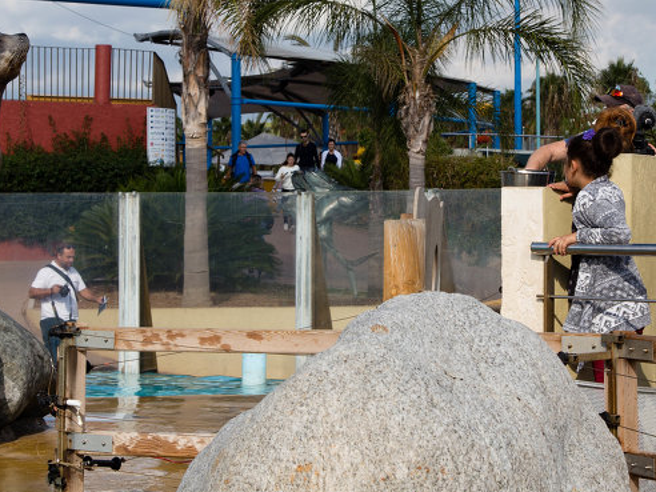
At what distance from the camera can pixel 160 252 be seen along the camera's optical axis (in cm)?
1250

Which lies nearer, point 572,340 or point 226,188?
point 572,340

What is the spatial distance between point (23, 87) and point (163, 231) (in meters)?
16.9

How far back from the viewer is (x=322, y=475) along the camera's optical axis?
9.03 feet

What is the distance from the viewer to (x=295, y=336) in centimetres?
465

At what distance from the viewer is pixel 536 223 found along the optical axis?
6.75 m

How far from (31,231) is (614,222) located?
7.67 metres

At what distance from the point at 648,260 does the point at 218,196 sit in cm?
619

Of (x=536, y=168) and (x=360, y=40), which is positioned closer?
(x=536, y=168)

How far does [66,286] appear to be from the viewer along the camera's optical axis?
37.4 feet

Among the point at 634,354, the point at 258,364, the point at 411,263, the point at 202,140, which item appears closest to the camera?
the point at 634,354

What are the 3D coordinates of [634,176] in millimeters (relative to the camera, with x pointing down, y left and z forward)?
(-375, -1659, 7096)

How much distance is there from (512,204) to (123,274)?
6.25 meters

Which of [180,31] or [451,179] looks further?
[451,179]

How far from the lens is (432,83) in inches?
752

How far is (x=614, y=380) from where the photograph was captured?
4338mm

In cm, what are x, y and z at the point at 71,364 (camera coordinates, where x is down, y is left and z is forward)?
(44, 95, 479)

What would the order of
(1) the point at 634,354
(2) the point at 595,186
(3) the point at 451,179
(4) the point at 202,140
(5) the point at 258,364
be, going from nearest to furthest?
(1) the point at 634,354 → (2) the point at 595,186 → (5) the point at 258,364 → (4) the point at 202,140 → (3) the point at 451,179

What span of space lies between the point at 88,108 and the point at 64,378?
24150 millimetres

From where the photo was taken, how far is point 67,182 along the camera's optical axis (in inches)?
981

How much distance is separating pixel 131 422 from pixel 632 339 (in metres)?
4.60

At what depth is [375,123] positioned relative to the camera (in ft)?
66.9

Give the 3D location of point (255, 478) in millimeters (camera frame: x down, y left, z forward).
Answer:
(499, 157, 2787)
